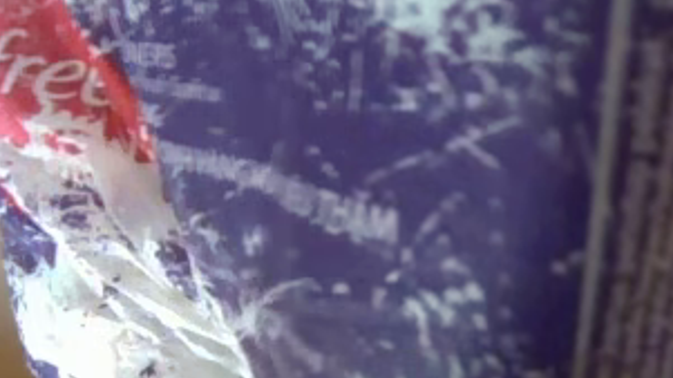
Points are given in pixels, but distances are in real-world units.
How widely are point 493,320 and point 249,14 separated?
0.031 meters

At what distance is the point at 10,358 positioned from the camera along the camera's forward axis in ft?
1.038

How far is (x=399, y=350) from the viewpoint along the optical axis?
5.1 centimetres

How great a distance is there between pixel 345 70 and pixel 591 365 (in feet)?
0.089

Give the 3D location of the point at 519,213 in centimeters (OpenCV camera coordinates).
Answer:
(1.2, 0.2, 4.6)

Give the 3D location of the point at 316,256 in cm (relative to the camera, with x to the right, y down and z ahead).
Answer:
(-0.1, 0.5, 5.5)

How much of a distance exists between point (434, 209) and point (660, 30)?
19 millimetres

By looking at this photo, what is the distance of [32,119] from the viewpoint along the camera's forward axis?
0.099 m

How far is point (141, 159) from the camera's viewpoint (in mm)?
94

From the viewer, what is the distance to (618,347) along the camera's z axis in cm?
4.7

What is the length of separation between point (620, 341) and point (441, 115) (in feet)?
0.065

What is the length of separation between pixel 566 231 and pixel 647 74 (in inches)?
0.45

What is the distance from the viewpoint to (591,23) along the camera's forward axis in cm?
4.4

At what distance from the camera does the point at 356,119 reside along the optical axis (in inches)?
2.07

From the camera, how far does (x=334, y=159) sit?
54mm

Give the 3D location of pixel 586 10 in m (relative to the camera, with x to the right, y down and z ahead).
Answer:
(0.016, -0.011, 0.044)

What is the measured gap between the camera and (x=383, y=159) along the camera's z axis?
0.051m
